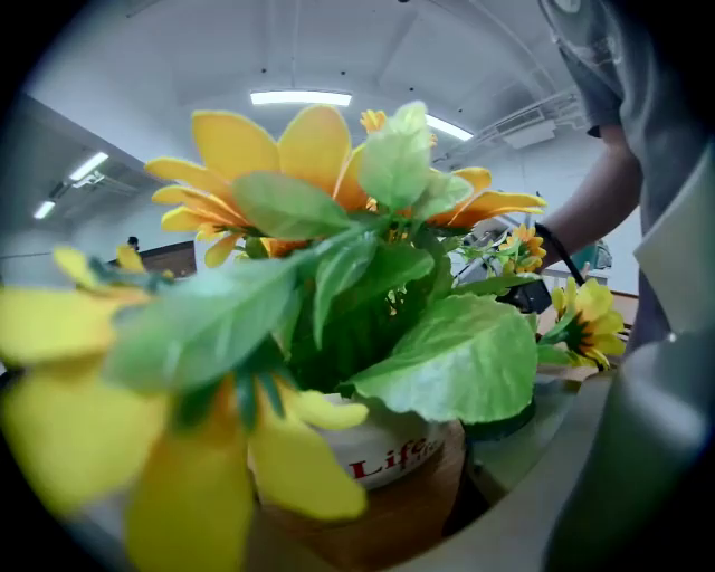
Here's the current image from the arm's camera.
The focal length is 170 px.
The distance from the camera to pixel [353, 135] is 260.4 centimetres.
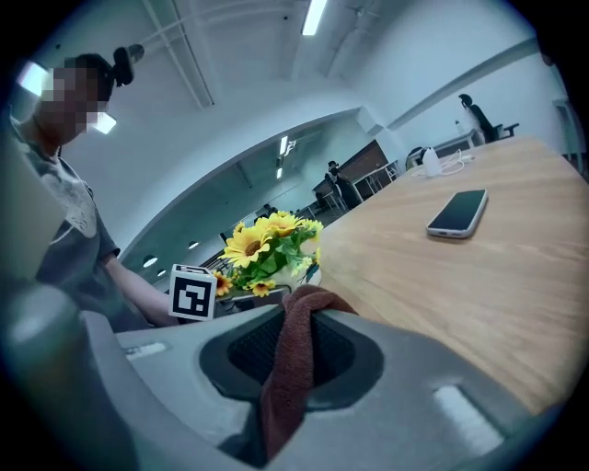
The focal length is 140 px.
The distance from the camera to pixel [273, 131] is 195.6 centimetres.
